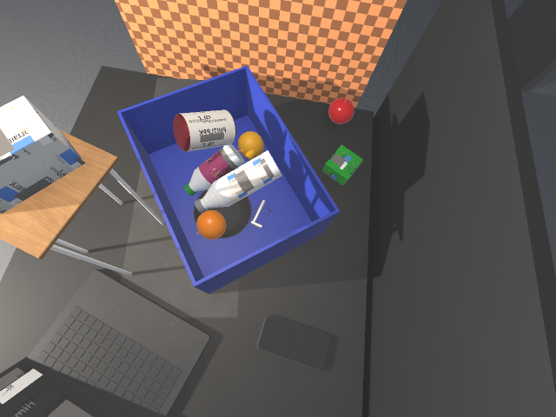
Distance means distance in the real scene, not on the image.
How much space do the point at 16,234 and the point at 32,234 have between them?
0.066 ft

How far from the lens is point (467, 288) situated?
0.377m

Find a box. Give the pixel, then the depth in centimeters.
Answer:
(342, 165), 75.2 centimeters

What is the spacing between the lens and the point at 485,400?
12.67 inches

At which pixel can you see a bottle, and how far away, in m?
(214, 168), 0.659 m

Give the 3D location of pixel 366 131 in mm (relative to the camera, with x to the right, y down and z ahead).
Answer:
(253, -220, 843)

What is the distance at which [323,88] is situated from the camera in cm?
109.0

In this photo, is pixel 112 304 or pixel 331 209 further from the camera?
pixel 112 304

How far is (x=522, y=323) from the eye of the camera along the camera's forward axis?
0.292 metres

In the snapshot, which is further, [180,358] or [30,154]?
[180,358]

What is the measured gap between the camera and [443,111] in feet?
1.660

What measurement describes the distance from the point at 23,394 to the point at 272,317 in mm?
467

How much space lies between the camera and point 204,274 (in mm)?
671

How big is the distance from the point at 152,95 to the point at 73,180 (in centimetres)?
50.8

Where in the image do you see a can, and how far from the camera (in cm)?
(204,129), 57.5 cm

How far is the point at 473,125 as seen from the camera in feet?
1.370

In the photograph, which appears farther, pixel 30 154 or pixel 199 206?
pixel 199 206

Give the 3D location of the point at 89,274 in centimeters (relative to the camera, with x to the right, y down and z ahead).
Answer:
(-42.2, 14.6, 65.7)

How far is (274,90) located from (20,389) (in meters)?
1.088

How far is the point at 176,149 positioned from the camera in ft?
2.546
